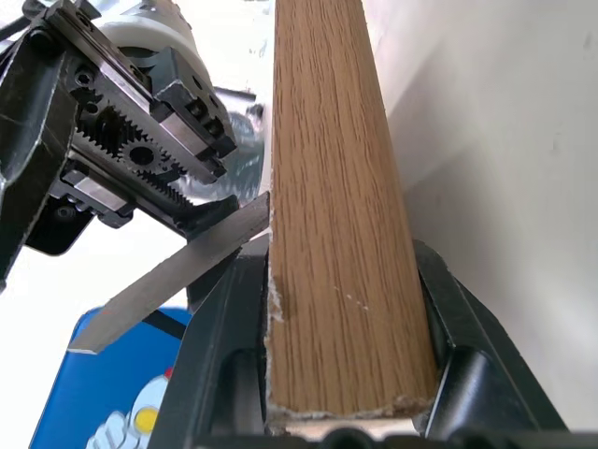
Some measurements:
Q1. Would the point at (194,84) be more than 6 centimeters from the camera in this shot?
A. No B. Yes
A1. B

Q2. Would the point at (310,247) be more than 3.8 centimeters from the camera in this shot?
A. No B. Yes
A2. B

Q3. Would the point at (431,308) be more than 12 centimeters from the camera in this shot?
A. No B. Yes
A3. A

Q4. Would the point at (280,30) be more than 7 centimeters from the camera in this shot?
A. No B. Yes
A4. B

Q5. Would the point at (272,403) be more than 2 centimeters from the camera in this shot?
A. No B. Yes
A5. B

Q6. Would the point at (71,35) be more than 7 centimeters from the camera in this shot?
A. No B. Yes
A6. B

